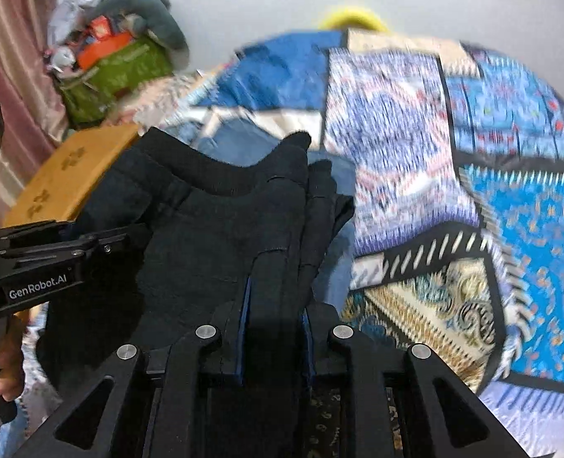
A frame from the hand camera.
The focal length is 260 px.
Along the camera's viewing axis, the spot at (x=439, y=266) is 13.4 centimeters out.
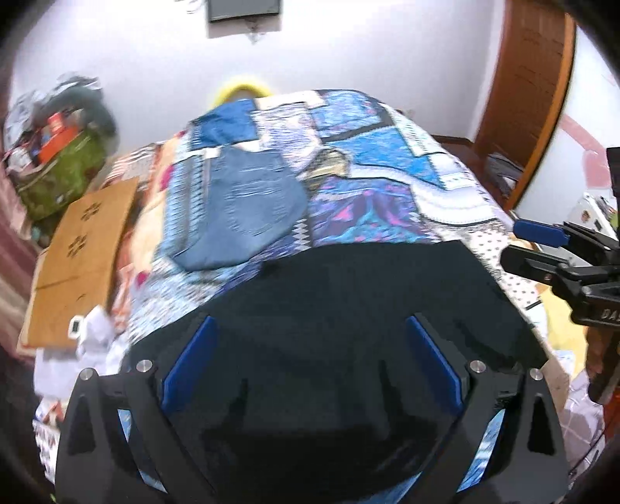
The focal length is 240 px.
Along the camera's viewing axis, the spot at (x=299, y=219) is 33.9 centimeters out.
